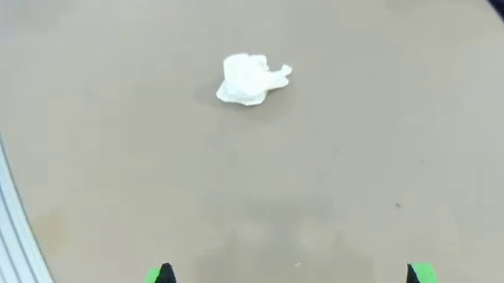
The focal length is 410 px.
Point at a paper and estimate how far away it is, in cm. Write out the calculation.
Pixel: (248, 79)
Edge pixels: (224, 74), (283, 87)
Apparent size = sqrt((283 - 224)**2 + (87 - 74)**2) = 60 px
Actual size ~ 6.0 cm
Distance = focal length * actual size / apparent size = 410 * 6.0 / 60 = 41.0 cm
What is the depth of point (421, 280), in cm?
11.8
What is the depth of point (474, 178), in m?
0.398
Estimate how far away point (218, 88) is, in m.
0.403
